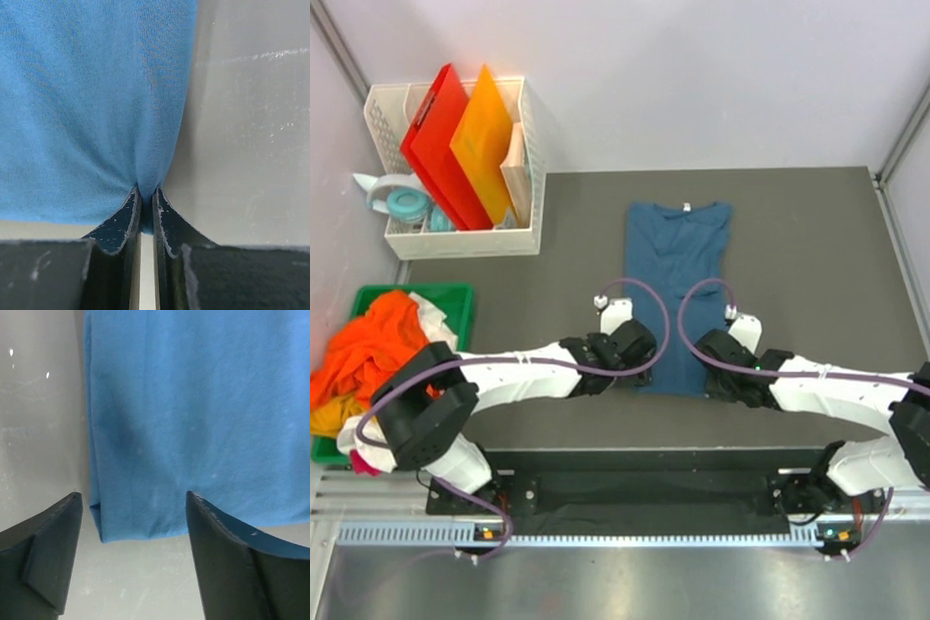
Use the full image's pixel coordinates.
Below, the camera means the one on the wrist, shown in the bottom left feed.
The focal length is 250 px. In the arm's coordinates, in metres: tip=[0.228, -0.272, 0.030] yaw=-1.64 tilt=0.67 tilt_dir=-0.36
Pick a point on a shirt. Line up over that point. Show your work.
Shirt: pixel (192, 407)
Where the gripper would land: (132, 497)
Offset right in the picture ~ 0.037 m
Offset up in the picture ~ 0.052 m
Picture right, in the arm's axes = (cos(yaw), sin(yaw)) = (cos(-1.64), sin(-1.64)) = (-0.069, -0.998)
Picture up, in the arm's axes = (-sin(yaw), cos(yaw)) = (0.998, -0.069)
Move = offset right * picture right + offset up * picture up = 0.037 * (-0.069, -0.998) + 0.052 * (0.998, -0.069) = (0.049, -0.041) m
Target = tip + move = (0.228, -0.272) + (0.049, -0.041) = (0.277, -0.313) m
Length of the move = sqrt(0.049**2 + (-0.041)**2) = 0.064 m
Already lined up (within 0.02 m)? 0.064 >= 0.02, so no
